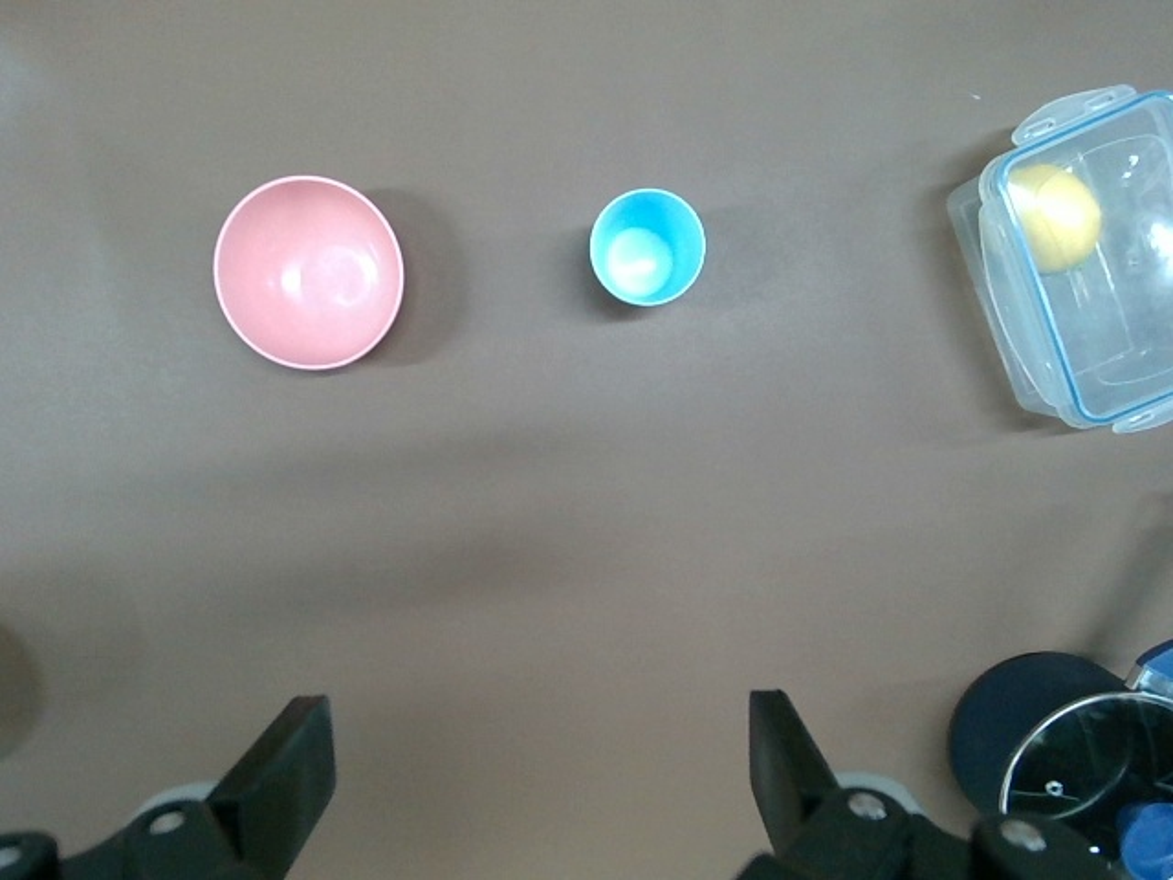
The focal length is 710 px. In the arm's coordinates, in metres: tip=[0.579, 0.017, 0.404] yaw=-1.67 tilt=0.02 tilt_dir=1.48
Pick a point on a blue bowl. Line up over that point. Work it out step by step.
Blue bowl: at (646, 237)
Where the gripper would land: (584, 458)
Gap right in the picture ≈ 0.049 m
Gap up in the picture ≈ 0.170 m
Picture right, in the arm's axes = (cos(yaw), sin(yaw)) = (cos(-1.67), sin(-1.67)) = (-0.099, -0.995)
Picture up, in the arm's axes = (-sin(yaw), cos(yaw)) = (0.995, -0.099)
Move = gap right · picture right + gap up · picture up = 0.049 · (-0.099, -0.995) + 0.170 · (0.995, -0.099) = (0.164, -0.066) m
Target = tip + move = (0.579, 0.017) + (0.164, -0.066) = (0.743, -0.049) m
Length of the move = √(0.164² + (-0.066)²) = 0.177 m
Already lined up (within 0.02 m)? 0.177 ≥ 0.02, so no
